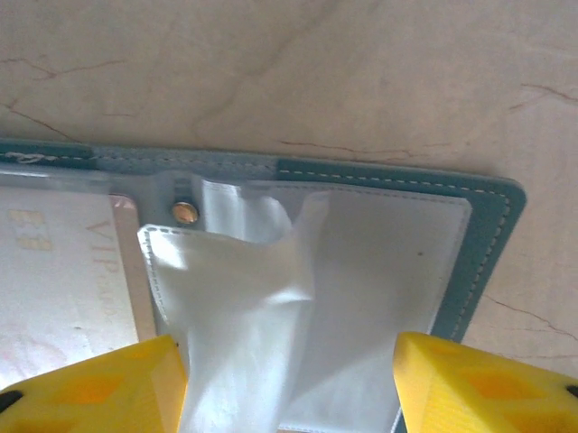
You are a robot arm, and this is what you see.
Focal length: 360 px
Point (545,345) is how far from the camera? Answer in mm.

113 millimeters

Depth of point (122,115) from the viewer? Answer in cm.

8.1 centimeters

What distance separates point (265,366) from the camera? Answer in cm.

10.3 centimeters

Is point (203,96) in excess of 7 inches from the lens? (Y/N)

N

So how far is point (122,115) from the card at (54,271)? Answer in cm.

4.6 centimeters

